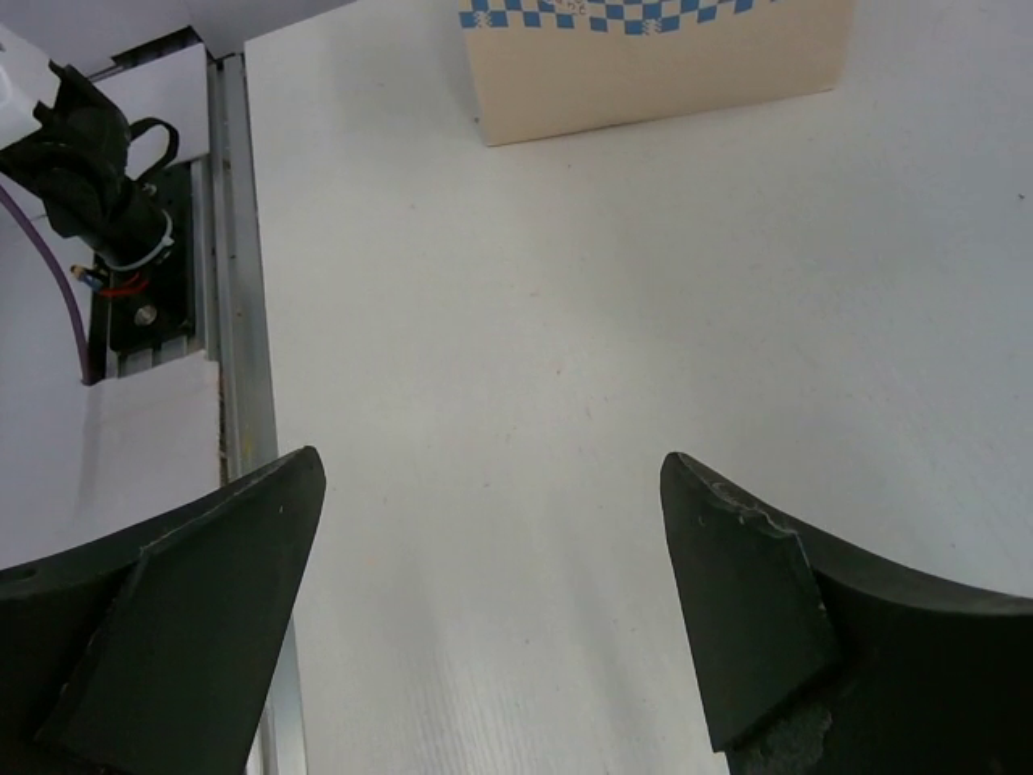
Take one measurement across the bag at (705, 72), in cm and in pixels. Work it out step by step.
Real span: about 28.1 cm
Edges: (473, 72), (840, 72)
Apparent span = 840 - 473 = 367 px
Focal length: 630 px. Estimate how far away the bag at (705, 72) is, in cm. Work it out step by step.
Distance = focal length * real span / apparent span = 630 * 28.1 / 367 = 48.2 cm
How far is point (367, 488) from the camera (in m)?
0.410
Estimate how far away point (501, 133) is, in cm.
52.3
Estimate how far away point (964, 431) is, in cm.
35.5
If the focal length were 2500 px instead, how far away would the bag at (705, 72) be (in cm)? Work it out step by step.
Distance = focal length * real span / apparent span = 2500 * 28.1 / 367 = 191.4 cm
